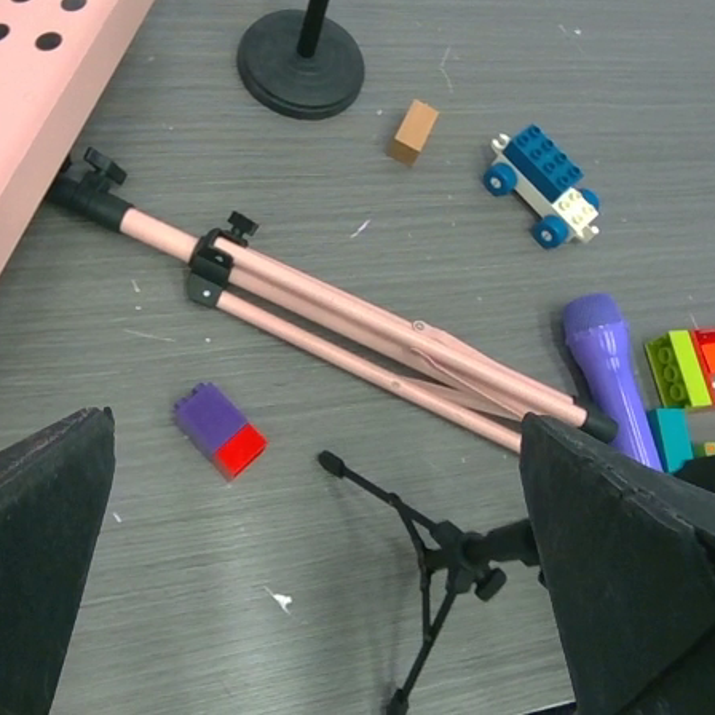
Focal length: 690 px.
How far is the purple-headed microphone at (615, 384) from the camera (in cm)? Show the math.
True span ≈ 3.9 cm
Edges: (587, 391), (638, 379)
Span in pixels = √((638 - 587)² + (391 - 379)²) = 52 px
Distance = focal length · true span / span in pixels = 690 · 3.9 / 52 = 51.8 cm
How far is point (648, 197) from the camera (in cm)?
65.2
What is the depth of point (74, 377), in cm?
47.7
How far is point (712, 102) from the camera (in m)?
0.719
